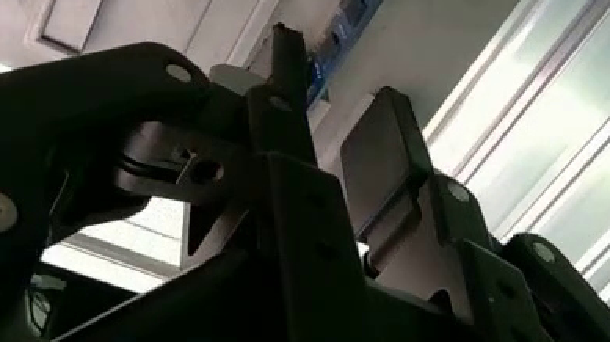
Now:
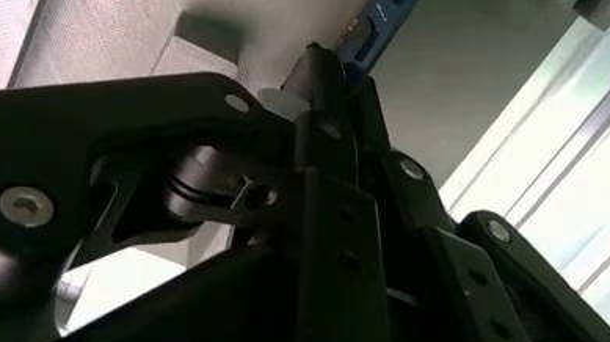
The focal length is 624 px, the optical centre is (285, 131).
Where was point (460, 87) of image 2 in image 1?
[464, 2]
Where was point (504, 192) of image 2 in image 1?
[500, 97]
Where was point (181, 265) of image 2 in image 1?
hidden
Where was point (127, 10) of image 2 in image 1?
out of view
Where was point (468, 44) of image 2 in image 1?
out of view
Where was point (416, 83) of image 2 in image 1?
out of view
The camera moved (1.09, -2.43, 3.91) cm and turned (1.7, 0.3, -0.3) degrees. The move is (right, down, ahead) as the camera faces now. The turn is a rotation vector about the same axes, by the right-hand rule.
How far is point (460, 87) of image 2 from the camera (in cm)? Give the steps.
Same point in image 1: (464, 2)
Lens distortion: small
Corrected for the turn = (464, 2) rotated by (-1.7, -0.3, 0.3) degrees = (460, 22)
Shift in y = 22 - 87 = -65 px
Pixels from centre = 22 - 131 = -109 px
Depth = (focal length · move down - pixels from centre · move ahead) / shift = (624 · (-2.43) - (-109) · 3.91) / (-65) = (-1516.32 - (-426.19)) / (-65) = -1090.13 / (-65) = 16.8 cm
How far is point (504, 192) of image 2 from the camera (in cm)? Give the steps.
Same point in image 1: (500, 97)
Lens distortion: small
Corrected for the turn = (500, 97) rotated by (-1.7, -0.3, 0.3) degrees = (496, 117)
Shift in y = 117 - 192 = -75 px
Pixels from centre = 117 - 131 = -14 px
Depth = (focal length · move down - pixels from centre · move ahead) / shift = (624 · (-2.43) - (-14) · 3.91) / (-75) = (-1516.32 - (-54.74)) / (-75) = -1461.58 / (-75) = 19.5 cm
